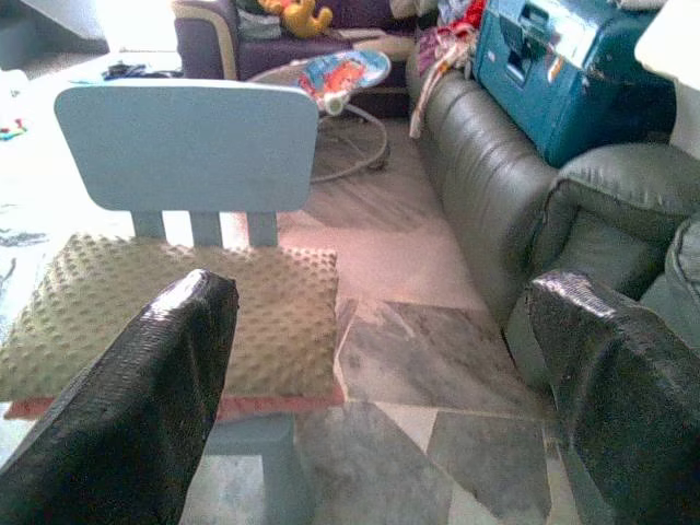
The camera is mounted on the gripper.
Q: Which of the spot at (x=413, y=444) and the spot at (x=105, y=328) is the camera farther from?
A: the spot at (x=413, y=444)
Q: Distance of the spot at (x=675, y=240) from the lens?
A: 56.2 cm
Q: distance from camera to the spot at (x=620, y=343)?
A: 7.1 cm
